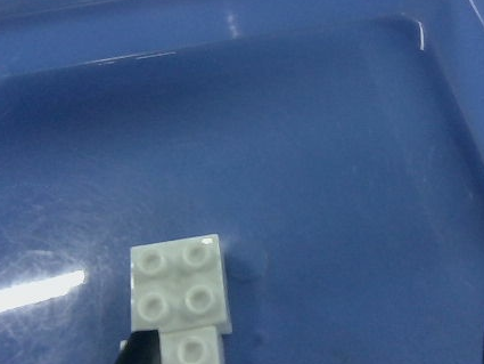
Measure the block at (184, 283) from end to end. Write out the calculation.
Real size ≈ 3.3 cm
Edges: (131, 283), (226, 283)
Size in pixels = 226 - 131 = 95 px
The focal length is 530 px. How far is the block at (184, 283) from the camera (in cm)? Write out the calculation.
Distance from the camera = focal length × real size / size in pixels = 530 × 3.3 / 95 = 18.4 cm
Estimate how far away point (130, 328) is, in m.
0.199
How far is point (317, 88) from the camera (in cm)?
25.3
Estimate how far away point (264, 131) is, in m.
0.241
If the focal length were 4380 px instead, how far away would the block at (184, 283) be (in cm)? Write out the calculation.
Distance from the camera = focal length × real size / size in pixels = 4380 × 3.3 / 95 = 152.1 cm
